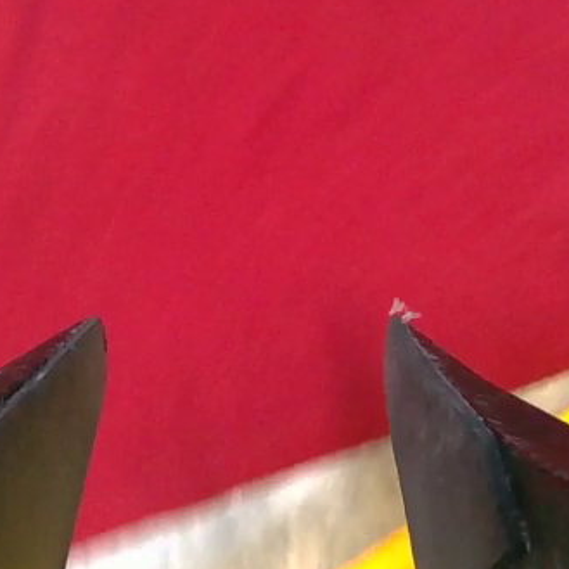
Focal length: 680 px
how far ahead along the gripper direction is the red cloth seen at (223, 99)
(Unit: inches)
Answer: 5.3 inches
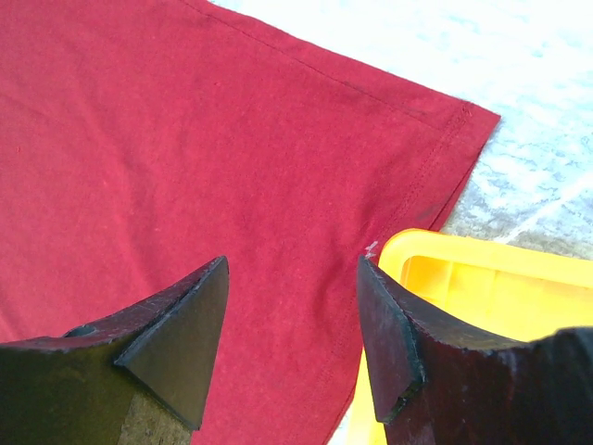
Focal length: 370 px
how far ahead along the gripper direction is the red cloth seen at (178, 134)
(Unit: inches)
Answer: 5.5 inches
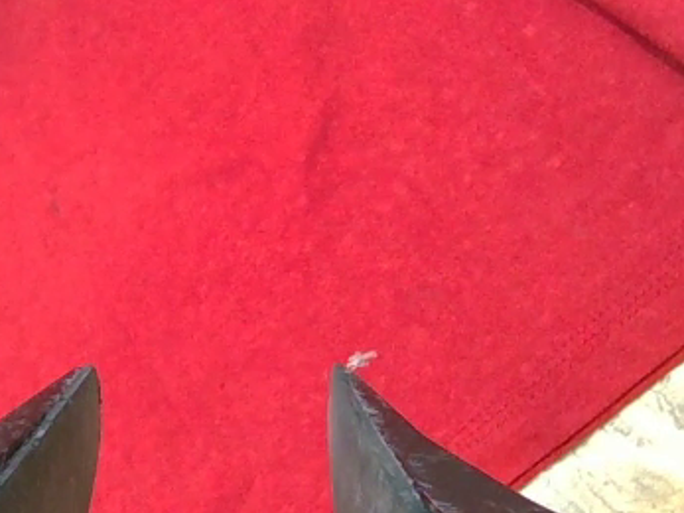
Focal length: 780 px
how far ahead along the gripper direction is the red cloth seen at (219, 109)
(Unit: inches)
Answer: 7.4 inches
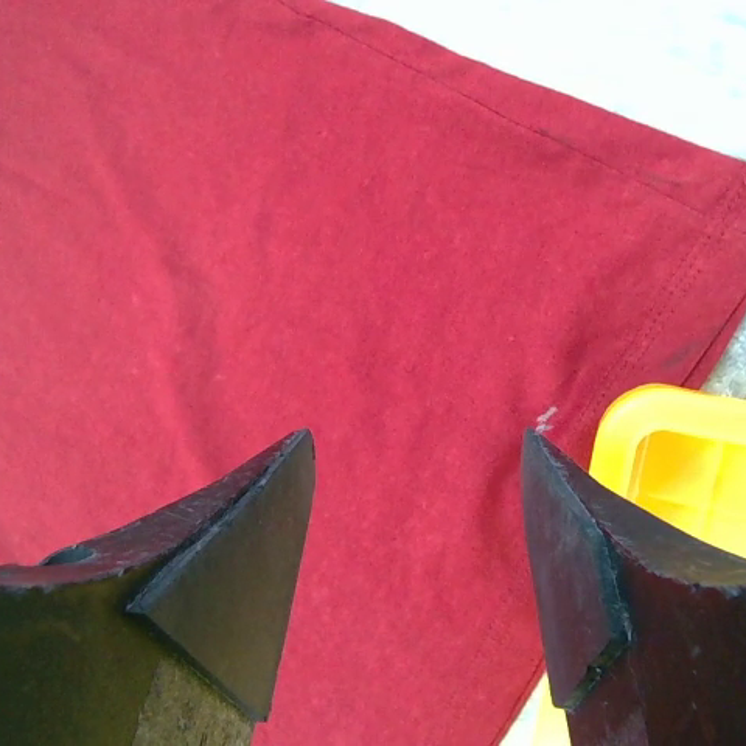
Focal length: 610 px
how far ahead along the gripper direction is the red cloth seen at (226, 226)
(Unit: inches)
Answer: 5.7 inches
